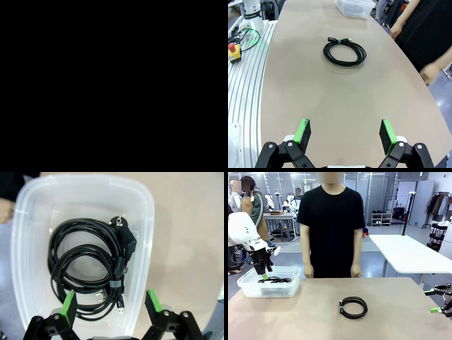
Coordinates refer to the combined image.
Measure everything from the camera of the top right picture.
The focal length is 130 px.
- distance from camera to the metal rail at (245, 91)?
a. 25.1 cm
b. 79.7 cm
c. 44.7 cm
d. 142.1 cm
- c
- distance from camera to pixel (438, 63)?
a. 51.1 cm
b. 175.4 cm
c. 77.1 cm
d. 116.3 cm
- a
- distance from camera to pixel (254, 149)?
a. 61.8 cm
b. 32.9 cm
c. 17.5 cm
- b
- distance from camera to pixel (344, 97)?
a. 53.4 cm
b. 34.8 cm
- b
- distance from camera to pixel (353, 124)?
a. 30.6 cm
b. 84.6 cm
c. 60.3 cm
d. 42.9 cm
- a
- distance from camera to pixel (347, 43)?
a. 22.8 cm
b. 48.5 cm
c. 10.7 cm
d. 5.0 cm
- b
